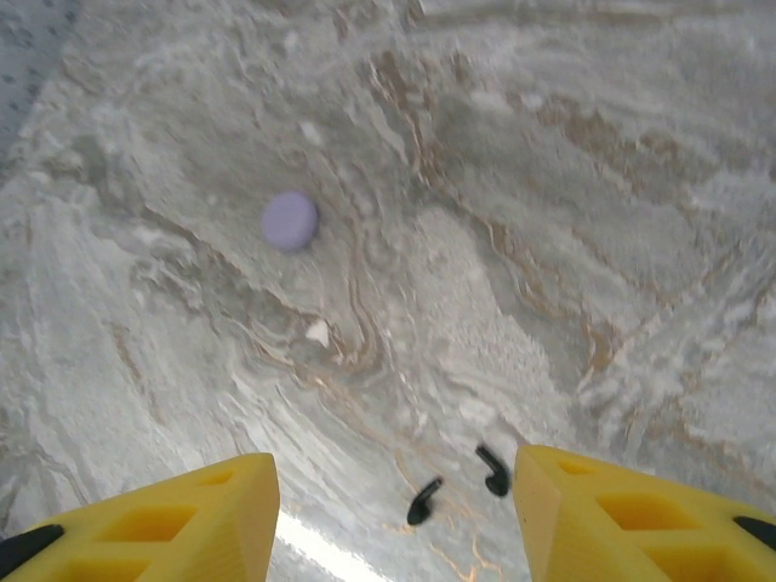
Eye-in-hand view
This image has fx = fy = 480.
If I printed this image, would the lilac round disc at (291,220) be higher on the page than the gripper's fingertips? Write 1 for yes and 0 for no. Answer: 1
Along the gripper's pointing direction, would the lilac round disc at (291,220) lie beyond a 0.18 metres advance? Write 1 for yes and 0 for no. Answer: 1
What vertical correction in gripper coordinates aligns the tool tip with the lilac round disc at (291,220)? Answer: 3.7 centimetres down
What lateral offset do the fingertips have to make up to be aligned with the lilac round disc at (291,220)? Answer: 7.8 centimetres to the left
